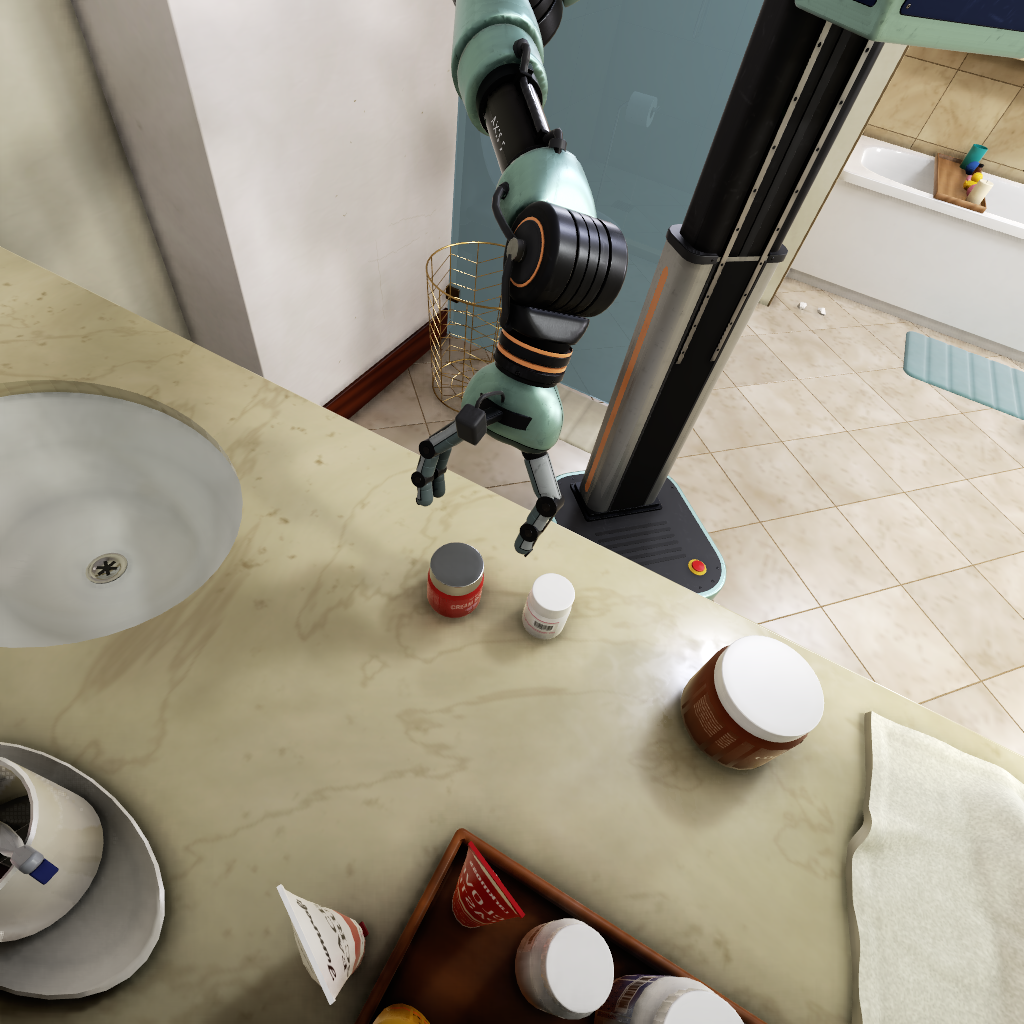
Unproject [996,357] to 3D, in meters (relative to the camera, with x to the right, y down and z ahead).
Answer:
(2.469, -0.787, 2.864)

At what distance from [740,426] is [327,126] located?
5.626 ft

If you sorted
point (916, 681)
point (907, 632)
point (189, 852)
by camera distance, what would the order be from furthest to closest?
point (907, 632) > point (916, 681) > point (189, 852)

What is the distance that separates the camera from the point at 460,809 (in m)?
0.48

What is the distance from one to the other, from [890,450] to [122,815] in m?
2.63

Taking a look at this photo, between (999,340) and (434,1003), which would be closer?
(434,1003)

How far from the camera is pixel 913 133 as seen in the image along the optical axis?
299.4 cm

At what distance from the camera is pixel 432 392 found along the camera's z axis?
2104 millimetres

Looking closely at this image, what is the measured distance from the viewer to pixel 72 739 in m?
0.48

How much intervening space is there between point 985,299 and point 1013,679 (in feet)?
6.73

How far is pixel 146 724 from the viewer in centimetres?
49.1

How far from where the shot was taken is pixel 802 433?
2255 mm

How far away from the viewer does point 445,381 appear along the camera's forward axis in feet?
7.07

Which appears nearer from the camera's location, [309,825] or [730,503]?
[309,825]

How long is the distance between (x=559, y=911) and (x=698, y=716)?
203 mm

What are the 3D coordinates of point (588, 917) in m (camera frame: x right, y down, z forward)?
(0.058, 0.306, 0.424)

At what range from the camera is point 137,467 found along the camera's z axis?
2.600 ft

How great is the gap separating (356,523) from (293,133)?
1.08m

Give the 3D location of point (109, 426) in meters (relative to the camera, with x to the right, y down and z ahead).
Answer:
(-0.555, -0.118, 0.775)

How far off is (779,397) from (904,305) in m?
1.20

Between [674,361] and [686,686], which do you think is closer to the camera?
[686,686]

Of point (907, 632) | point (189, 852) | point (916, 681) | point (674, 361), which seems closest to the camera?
point (189, 852)

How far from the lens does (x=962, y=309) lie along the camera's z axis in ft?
9.22
